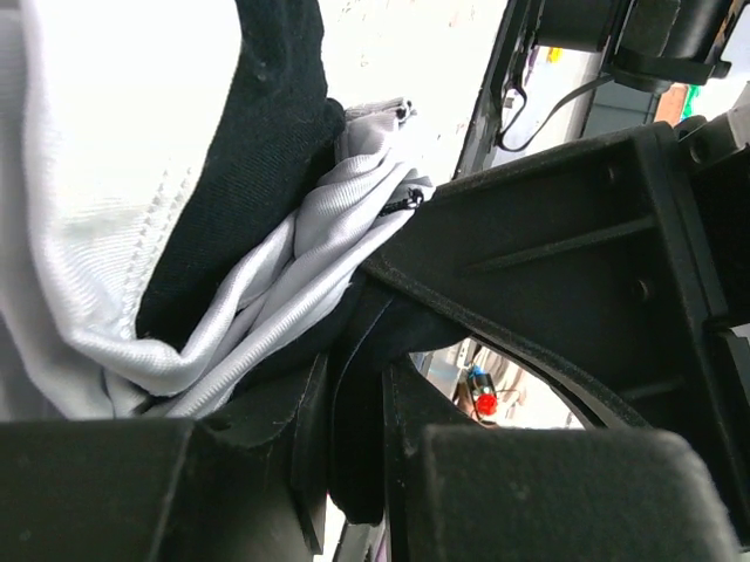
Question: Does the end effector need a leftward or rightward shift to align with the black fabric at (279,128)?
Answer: left

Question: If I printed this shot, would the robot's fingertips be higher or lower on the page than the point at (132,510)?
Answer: higher

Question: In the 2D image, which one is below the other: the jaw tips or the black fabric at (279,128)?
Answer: the jaw tips

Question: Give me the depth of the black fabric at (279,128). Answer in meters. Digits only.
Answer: 0.081

